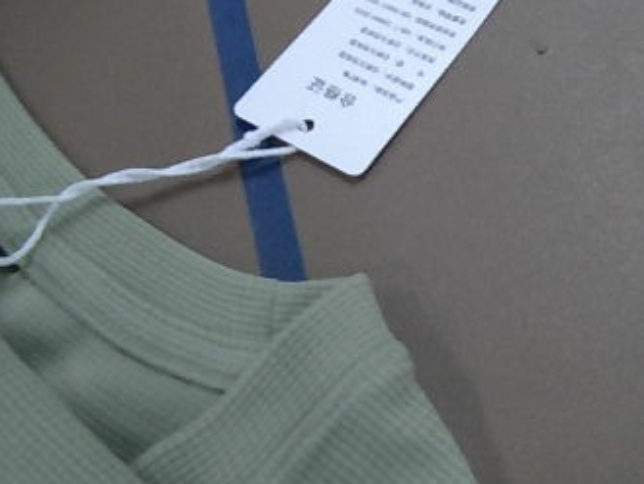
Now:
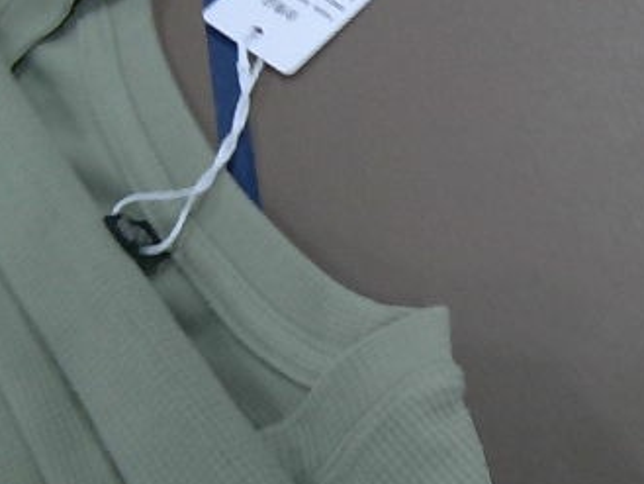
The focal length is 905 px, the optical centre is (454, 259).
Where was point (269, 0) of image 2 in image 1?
[315, 84]
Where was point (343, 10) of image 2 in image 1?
[411, 88]
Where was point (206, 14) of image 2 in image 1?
[237, 107]
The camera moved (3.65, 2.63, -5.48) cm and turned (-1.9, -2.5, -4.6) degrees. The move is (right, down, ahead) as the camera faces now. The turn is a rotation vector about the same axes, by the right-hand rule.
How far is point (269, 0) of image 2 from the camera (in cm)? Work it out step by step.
Match in image 1: (315, 84)
Lens distortion: small
Without the rotation = (315, 84) rotated by (1.9, 2.5, 4.6) degrees = (370, 45)
Parallax in x = 370 - 269 = 101 px
Pixels from centre = 370 - 454 = -84 px
Depth = (focal length × move right - pixels from centre × move ahead) / parallax = (905 × 3.65 - (-84) × (-5.48)) / 101 = (3303.25 - 460.32) / 101 = 2842.93 / 101 = 28.1 cm
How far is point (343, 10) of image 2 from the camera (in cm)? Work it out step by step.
Match in image 1: (411, 88)
Lens distortion: small
Without the rotation = (411, 88) rotated by (1.9, 2.5, 4.6) degrees = (465, 56)
Parallax in x = 465 - 343 = 122 px
Pixels from centre = 465 - 454 = 11 px
Depth = (focal length × move right - pixels from centre × move ahead) / parallax = (905 × 3.65 - 11 × (-5.48)) / 122 = (3303.25 - (-60.28)) / 122 = 3363.53 / 122 = 27.6 cm
